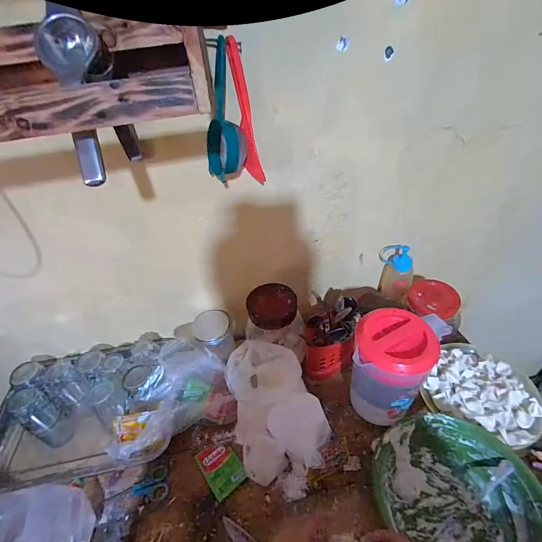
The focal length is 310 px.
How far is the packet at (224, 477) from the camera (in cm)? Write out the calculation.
Edge pixels: (207, 448), (230, 494)
True size ≈ 9.9 cm
Apparent size = sqrt((230 - 207)^2 + (494 - 448)^2) = 51 px
Distance from the camera = focal length * true size / apparent size = 310 * 9.9 / 51 = 60.2 cm
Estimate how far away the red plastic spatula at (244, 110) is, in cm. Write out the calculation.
Edge pixels: (227, 35), (257, 181)
True size ≈ 23.7 cm
Apparent size = sqrt((257 - 227)^2 + (181 - 35)^2) = 149 px
Distance from the camera = focal length * true size / apparent size = 310 * 23.7 / 149 = 49.3 cm
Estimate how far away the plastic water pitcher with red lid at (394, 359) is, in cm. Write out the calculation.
Edge pixels: (389, 308), (389, 425)
True size ≈ 20.9 cm
Apparent size = 425 - 308 = 117 px
Distance from the camera = focal length * true size / apparent size = 310 * 20.9 / 117 = 55.4 cm
